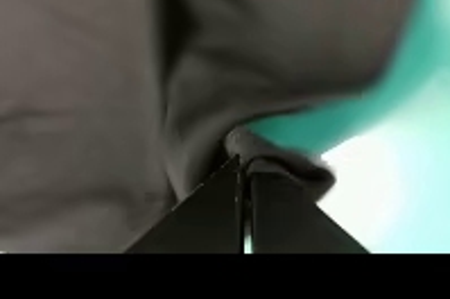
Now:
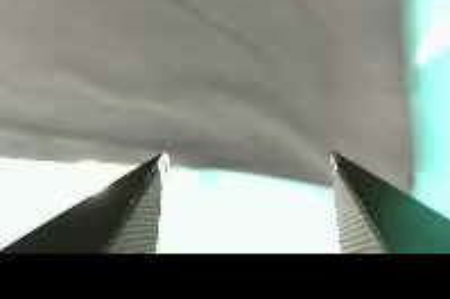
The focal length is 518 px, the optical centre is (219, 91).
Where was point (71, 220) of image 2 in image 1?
on the gripper
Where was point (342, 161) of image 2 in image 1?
on the gripper
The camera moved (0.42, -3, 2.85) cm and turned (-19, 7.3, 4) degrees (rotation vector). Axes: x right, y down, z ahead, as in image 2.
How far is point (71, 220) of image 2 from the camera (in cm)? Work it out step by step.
Same point in image 1: it moves with the camera, so can't triangulate
Estimated depth ≈ 11.7 cm
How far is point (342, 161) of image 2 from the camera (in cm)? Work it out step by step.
Same point in image 1: it moves with the camera, so can't triangulate
Estimated depth ≈ 15.4 cm
